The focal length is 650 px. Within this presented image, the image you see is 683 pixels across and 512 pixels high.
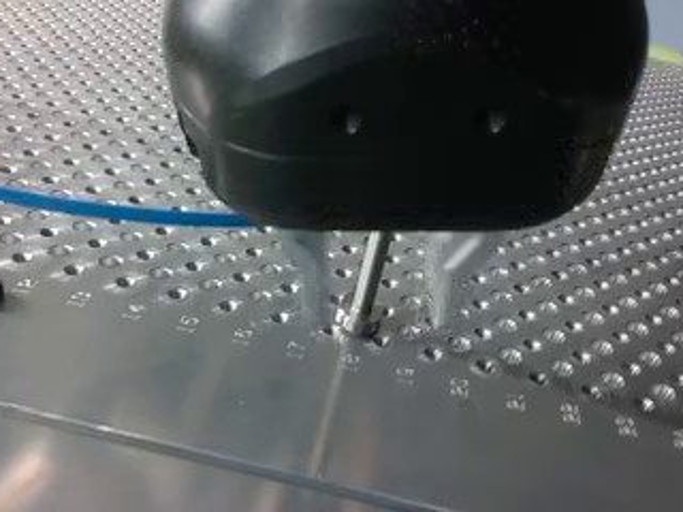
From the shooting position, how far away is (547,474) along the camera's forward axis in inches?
8.39

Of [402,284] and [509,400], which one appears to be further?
[402,284]

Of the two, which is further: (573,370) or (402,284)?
(402,284)

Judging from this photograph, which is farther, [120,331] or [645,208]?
[645,208]

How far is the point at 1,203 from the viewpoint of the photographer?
0.922 feet

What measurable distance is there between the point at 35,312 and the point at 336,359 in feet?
0.35

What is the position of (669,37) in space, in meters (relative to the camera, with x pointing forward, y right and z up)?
(0.838, 0.414, 0.276)

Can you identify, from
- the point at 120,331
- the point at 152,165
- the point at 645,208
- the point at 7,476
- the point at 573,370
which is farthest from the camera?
the point at 645,208

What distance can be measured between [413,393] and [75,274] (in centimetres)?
13.9

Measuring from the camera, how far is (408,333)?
264 mm

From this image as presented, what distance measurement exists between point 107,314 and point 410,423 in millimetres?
115

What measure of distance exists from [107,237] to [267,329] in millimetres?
85

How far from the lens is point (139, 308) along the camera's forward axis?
241 millimetres

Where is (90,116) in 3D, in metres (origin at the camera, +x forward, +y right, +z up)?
(0.365, -0.140, 0.078)

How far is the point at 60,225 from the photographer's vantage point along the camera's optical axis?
0.907 ft

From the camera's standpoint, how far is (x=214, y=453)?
193 mm

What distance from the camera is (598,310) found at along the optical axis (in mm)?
300

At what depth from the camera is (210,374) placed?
0.22 m

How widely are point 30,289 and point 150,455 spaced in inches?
3.57

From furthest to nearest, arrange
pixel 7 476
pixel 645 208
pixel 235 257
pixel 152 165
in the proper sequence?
pixel 645 208
pixel 152 165
pixel 235 257
pixel 7 476

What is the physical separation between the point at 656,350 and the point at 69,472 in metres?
0.24

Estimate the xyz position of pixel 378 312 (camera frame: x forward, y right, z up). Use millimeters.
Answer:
(268, 15, -23)

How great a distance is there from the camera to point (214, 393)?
0.21m
